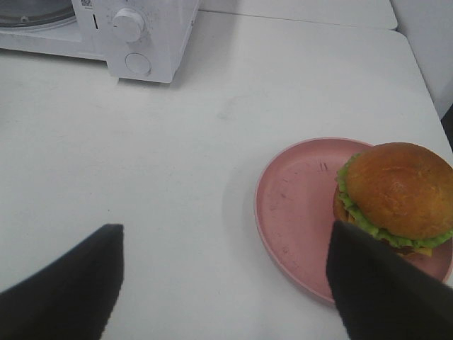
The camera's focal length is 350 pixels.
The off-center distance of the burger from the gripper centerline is 6 in to the right.
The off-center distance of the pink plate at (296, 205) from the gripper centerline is 3 in to the right.
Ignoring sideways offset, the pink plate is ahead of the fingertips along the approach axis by 10 in.
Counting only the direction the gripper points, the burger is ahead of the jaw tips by 7 in.
